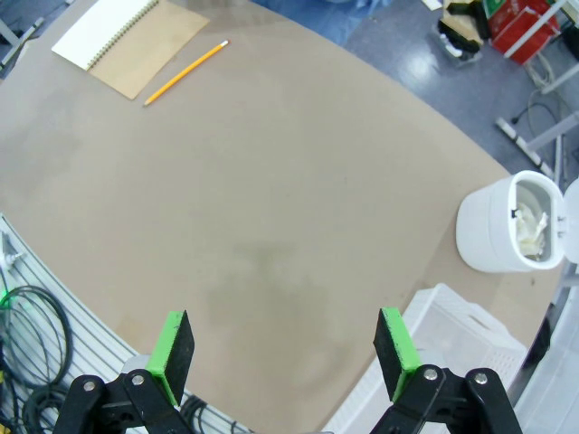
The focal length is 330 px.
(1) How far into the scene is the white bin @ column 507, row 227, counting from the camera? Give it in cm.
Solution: 35.2 cm
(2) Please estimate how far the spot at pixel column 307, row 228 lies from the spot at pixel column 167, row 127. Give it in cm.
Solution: 26.8 cm
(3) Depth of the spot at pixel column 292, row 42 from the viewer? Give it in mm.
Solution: 514 mm
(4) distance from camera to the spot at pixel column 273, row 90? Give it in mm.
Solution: 497 mm
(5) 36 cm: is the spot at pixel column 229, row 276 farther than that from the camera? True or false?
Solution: True
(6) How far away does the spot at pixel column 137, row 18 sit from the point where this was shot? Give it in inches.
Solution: 19.8 in
